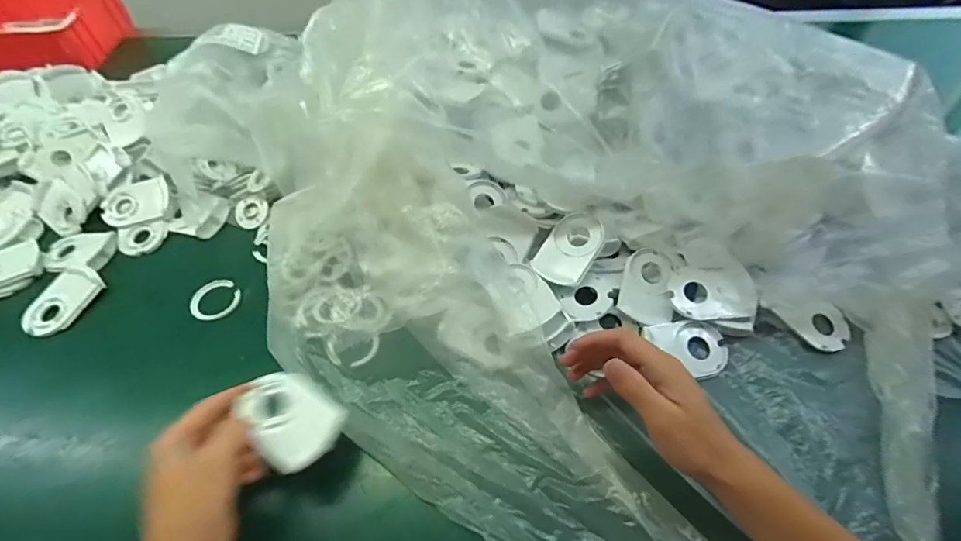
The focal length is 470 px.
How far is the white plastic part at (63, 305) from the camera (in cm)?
52.3
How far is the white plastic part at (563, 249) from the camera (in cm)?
49.3
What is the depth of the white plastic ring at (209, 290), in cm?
52.2
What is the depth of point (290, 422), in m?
0.382
